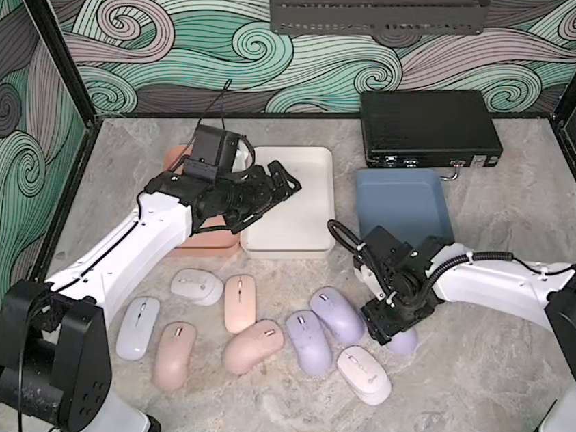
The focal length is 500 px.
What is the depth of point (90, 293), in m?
0.464
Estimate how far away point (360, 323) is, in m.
0.892
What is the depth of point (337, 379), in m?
0.838
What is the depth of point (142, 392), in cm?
82.7
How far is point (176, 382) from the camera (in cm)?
82.8
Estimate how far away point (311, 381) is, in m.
0.836
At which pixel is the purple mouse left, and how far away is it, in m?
(314, 353), 0.843 m
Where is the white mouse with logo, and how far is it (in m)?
(361, 370), 0.821 m
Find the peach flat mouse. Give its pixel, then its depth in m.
(239, 289), 0.920 m
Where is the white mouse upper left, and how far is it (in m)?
(200, 287), 0.914 m
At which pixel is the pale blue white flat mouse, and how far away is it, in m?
(132, 340), 0.871 m
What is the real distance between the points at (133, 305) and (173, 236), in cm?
40.1
